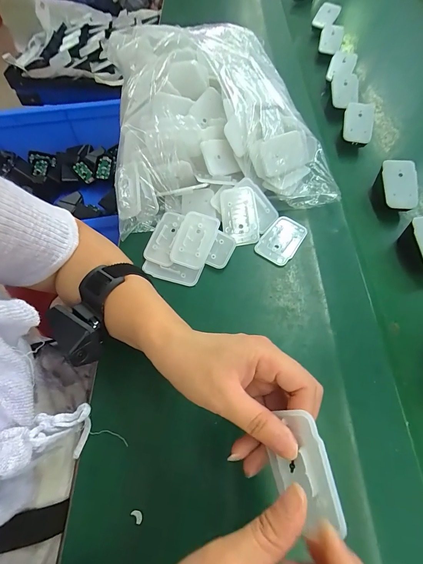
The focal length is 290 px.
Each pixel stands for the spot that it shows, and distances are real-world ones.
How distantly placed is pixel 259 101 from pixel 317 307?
0.26 m

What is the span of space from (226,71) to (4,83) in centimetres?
203.1

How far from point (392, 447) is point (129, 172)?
401mm

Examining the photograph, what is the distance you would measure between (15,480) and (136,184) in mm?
311

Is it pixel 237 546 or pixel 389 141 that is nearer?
pixel 237 546

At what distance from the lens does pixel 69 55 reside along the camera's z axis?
81.1 centimetres

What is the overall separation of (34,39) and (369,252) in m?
1.10

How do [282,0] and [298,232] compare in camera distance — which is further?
[282,0]

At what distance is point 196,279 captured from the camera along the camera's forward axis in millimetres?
339

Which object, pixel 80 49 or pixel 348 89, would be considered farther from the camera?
pixel 80 49

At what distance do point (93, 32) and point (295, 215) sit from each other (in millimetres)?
909

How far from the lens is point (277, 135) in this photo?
1.193ft

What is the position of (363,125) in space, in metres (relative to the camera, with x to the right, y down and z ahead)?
(0.219, -0.226, 0.422)

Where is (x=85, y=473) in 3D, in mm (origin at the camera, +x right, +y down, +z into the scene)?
(-115, 174, 266)

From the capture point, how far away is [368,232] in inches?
15.41

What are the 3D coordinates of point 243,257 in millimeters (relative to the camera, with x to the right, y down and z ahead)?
(39, -30, 363)

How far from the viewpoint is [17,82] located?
31.05 inches

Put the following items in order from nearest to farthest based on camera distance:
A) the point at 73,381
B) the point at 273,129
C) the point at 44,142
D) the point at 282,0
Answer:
the point at 73,381 < the point at 273,129 < the point at 282,0 < the point at 44,142

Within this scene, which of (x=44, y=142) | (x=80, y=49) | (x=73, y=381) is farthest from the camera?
(x=80, y=49)

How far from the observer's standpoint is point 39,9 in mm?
935

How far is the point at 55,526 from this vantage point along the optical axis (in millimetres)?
245

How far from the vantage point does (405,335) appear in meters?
0.31

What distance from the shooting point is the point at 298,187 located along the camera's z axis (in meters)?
0.38
